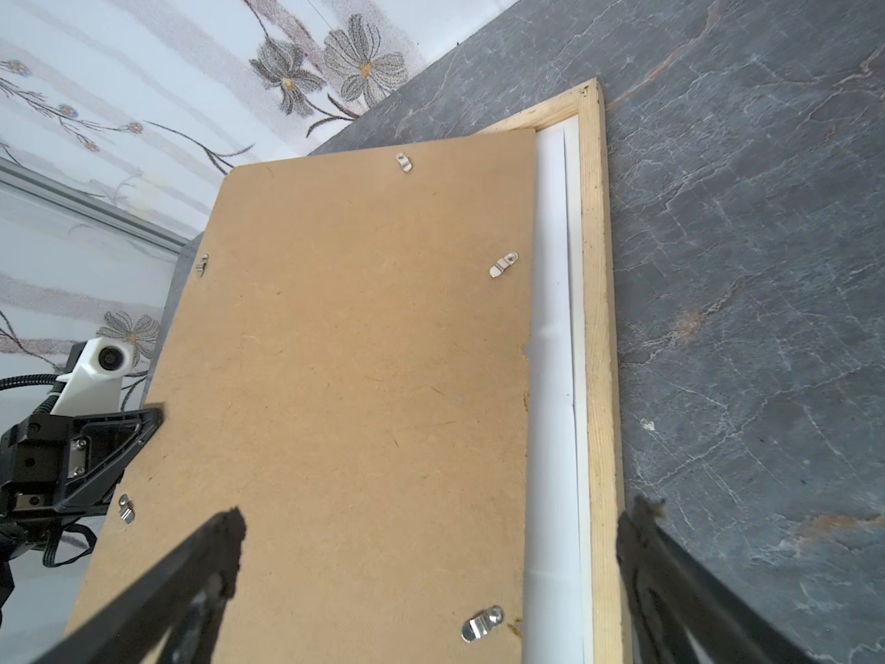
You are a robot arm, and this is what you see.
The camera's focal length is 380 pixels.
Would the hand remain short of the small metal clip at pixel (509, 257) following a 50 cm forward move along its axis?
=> no
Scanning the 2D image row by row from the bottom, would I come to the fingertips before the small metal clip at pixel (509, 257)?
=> yes
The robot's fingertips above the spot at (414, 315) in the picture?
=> no
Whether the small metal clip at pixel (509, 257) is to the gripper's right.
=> yes
